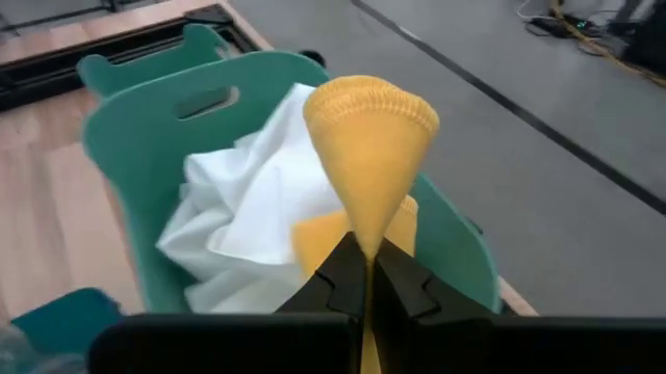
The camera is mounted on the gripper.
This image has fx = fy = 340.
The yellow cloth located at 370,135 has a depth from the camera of 0.10 m.
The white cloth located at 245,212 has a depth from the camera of 0.23 m.
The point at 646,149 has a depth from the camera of 1.59 m.
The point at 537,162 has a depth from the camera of 1.53 m.
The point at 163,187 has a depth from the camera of 0.31 m.
